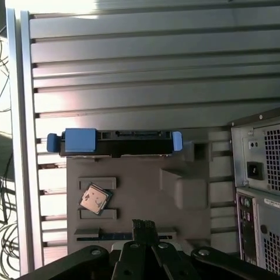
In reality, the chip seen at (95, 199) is 0.037 metres wide.
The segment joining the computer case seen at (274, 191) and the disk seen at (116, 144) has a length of 0.215 metres.
